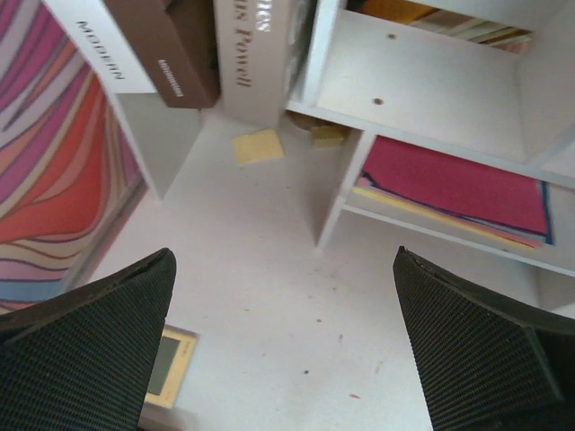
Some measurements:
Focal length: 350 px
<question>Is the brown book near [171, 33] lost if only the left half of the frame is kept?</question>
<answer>no</answer>
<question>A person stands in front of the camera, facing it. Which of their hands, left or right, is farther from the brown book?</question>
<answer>left</answer>
